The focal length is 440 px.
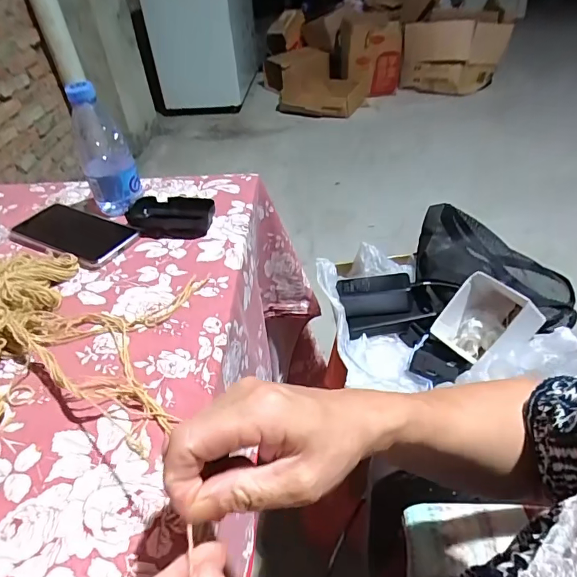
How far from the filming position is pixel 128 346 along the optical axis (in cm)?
42.2

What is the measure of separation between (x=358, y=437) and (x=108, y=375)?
0.805 ft

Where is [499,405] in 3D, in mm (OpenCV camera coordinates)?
(160, 89, 336)

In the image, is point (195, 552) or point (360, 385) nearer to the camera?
point (195, 552)

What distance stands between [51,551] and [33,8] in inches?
100.81

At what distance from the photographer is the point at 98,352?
420 millimetres

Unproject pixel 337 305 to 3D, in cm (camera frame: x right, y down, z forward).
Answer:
(8.1, 2.8, 73.4)

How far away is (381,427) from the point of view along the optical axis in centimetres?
26.6

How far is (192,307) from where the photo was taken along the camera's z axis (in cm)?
45.7

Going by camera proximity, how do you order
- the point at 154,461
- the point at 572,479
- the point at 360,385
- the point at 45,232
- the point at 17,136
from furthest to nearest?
the point at 17,136, the point at 45,232, the point at 360,385, the point at 154,461, the point at 572,479

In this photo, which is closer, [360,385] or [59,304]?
[59,304]

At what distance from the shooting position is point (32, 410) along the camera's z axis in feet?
1.24

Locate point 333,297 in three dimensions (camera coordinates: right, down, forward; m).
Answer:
(0.075, 0.016, 0.740)

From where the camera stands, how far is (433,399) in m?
0.32

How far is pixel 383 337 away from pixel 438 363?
0.424 feet

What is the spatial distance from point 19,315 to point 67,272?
91mm

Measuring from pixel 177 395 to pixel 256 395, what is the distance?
0.17m

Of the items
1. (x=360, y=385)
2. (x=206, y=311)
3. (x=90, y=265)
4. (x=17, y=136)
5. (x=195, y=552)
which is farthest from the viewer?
(x=17, y=136)

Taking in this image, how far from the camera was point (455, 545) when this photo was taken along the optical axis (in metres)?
0.52

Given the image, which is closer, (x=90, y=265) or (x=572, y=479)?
(x=572, y=479)

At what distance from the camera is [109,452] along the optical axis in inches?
13.43

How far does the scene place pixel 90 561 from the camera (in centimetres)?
28.5

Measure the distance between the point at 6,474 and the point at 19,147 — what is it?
1985 millimetres
